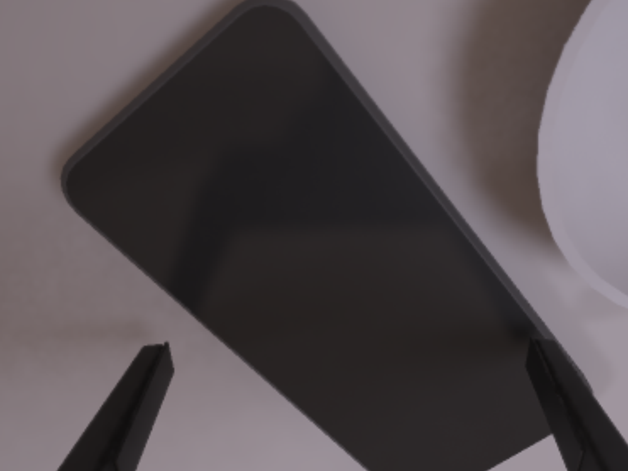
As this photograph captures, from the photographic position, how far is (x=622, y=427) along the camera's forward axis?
182mm

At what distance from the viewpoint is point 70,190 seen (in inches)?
5.67

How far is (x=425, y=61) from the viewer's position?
135 mm

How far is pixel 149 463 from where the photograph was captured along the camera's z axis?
19.3 centimetres

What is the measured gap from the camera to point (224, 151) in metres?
0.138

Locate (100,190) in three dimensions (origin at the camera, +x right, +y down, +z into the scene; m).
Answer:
(-0.051, -0.011, 0.144)

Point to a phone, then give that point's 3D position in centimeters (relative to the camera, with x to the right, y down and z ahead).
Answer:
[319,251], at (0.2, 0.4, 14.8)

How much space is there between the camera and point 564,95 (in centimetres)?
12.0

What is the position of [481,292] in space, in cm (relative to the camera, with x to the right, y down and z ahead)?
(4.6, 1.6, 15.2)

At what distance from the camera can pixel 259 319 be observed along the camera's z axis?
0.518ft

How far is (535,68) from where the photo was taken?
13.4 cm
